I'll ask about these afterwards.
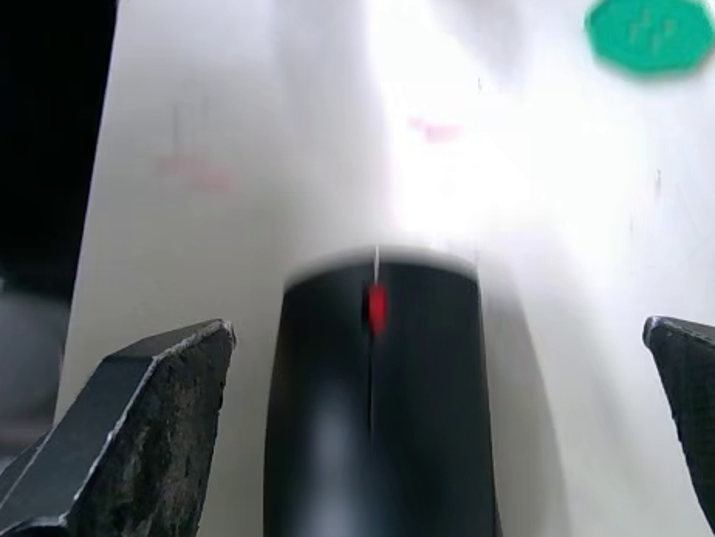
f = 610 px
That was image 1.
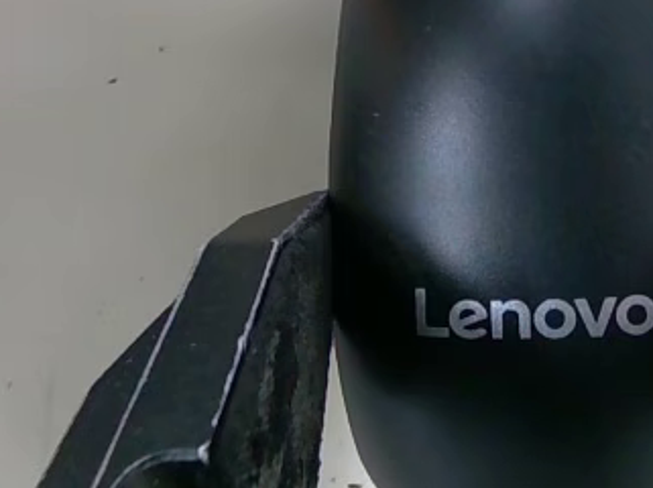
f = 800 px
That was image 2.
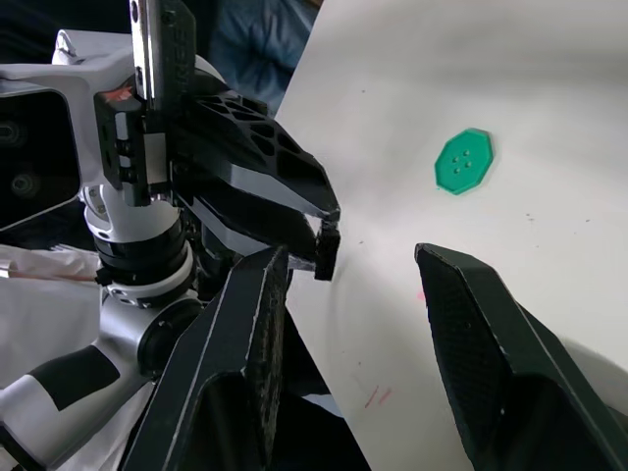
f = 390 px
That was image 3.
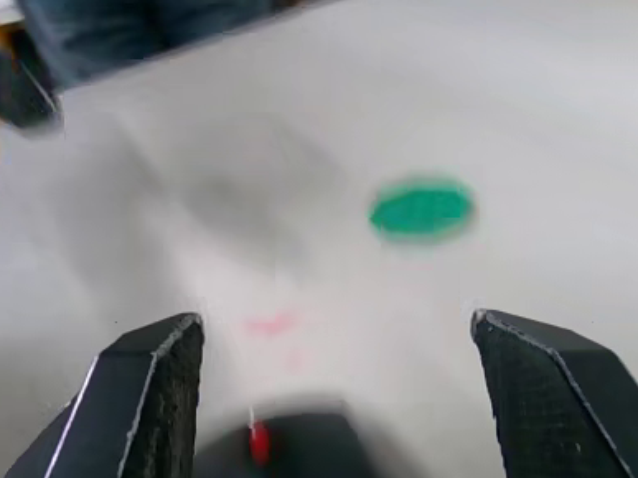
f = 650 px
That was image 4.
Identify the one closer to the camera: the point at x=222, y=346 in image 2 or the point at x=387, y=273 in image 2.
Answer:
The point at x=222, y=346 in image 2 is nearer the lens.
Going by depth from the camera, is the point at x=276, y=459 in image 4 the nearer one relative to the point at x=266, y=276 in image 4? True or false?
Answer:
true
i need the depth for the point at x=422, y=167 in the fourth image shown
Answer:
Looks like 338 mm.
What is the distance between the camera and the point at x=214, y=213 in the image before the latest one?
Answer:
It's 140 mm away.
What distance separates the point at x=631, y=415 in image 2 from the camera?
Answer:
It's roughly 80 mm from the lens.
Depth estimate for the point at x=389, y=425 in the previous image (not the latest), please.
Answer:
Looks like 258 mm.
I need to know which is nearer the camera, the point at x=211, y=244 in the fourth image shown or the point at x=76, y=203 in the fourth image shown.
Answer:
the point at x=211, y=244 in the fourth image shown
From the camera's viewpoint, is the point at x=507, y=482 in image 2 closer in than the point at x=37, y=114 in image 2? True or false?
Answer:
true
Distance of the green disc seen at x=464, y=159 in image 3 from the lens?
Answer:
It's about 257 mm away.
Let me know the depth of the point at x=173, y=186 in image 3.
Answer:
Roughly 148 mm from the viewpoint.
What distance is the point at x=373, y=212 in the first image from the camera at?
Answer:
I'd say 199 mm.
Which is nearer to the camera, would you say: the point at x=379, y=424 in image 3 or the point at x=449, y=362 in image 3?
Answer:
The point at x=449, y=362 in image 3.
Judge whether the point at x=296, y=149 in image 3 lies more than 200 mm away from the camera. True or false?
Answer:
false
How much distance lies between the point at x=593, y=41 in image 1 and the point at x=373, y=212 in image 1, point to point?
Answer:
My estimate is 104 mm.
